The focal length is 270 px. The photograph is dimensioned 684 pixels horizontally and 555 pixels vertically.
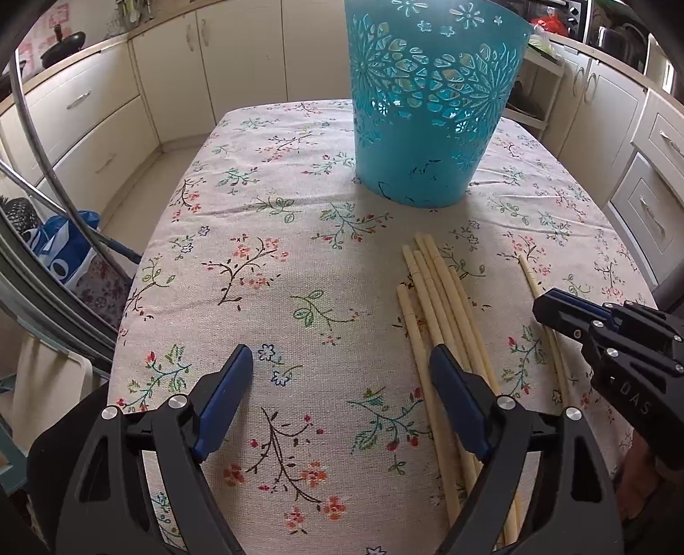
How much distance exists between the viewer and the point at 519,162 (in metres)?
0.256

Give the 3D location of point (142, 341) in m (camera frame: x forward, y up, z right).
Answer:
(0.117, -0.036, -0.114)

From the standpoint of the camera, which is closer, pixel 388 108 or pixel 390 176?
pixel 388 108

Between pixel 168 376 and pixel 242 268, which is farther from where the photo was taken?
pixel 242 268

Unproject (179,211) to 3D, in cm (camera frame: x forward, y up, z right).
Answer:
(18.1, 5.4, -13.2)

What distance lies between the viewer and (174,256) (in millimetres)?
155

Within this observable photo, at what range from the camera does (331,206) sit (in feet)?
0.613

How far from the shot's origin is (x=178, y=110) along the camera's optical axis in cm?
91.5

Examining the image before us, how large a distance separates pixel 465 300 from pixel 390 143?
0.362ft

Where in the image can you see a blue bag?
(61, 252)

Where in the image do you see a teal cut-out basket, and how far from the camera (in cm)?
(432, 105), 12.2 cm

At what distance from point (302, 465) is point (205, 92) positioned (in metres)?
1.350

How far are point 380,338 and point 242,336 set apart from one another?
7.0 cm

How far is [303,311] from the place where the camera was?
13.7cm

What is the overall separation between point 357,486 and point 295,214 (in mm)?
168

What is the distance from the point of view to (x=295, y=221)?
17.7 cm

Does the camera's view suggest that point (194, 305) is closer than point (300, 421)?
No

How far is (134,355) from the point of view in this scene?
111 mm

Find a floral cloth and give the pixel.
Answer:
(264, 273)

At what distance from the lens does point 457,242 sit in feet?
0.564
